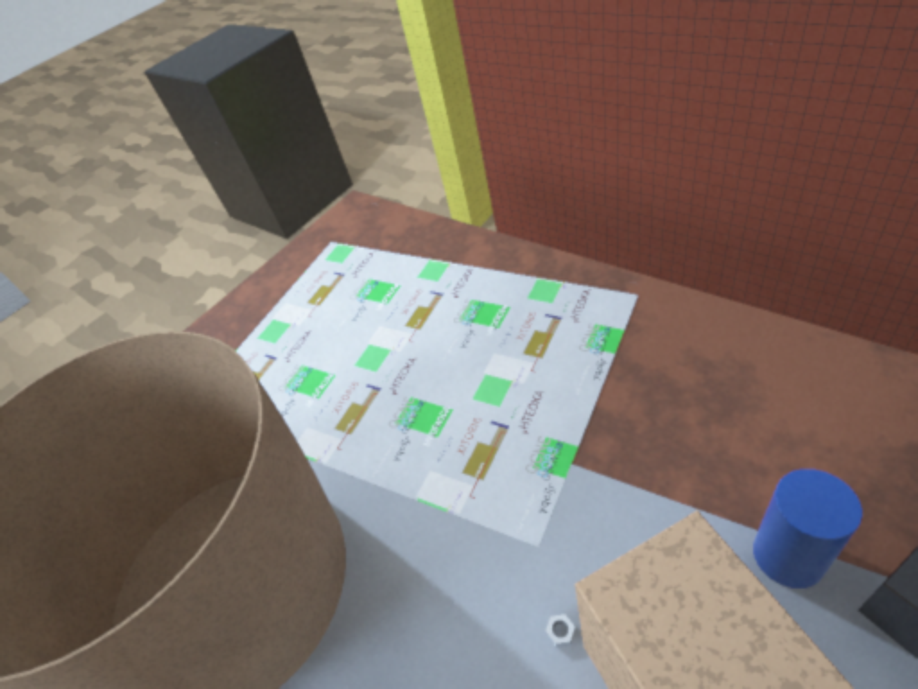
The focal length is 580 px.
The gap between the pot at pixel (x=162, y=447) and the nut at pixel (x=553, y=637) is 11.7 cm.
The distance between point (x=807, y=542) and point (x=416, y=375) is 26.4 cm.
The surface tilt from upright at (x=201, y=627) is 3 degrees.
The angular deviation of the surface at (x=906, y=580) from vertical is 90 degrees.
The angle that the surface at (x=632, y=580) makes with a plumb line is 90 degrees.
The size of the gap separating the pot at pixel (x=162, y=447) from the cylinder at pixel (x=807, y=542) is 21.8 cm.
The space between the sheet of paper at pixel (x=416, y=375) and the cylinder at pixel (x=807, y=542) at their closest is 10.5 cm.
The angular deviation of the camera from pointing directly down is 43 degrees.
